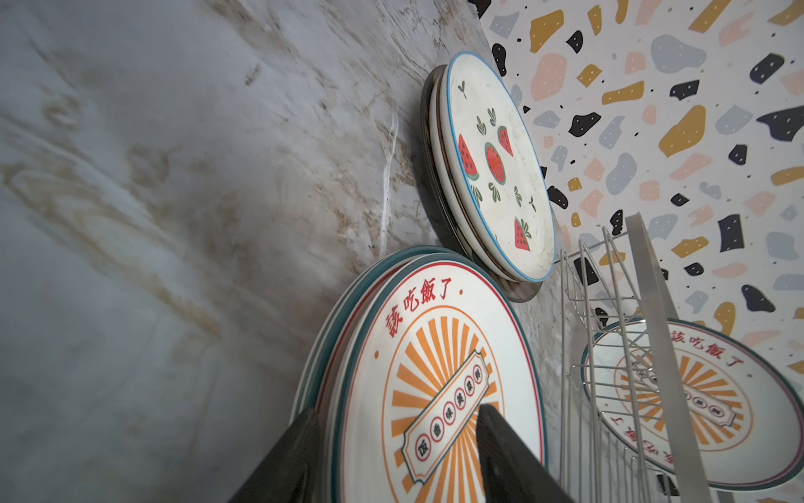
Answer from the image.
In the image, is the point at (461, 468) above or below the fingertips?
below
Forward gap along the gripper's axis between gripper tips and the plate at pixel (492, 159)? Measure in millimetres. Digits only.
223
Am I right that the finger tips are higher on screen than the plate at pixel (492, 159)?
no
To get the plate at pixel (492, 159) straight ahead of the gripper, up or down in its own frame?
up
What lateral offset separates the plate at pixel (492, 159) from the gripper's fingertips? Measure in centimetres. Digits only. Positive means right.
+9.6
